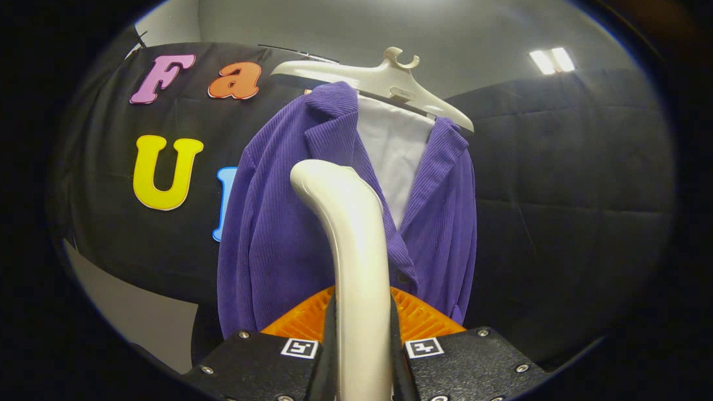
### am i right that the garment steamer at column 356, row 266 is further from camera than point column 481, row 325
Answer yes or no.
no

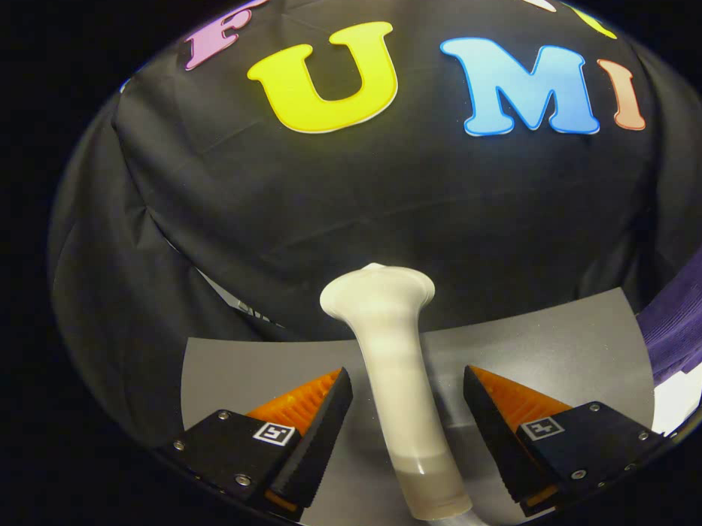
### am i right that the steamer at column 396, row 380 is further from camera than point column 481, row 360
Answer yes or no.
no

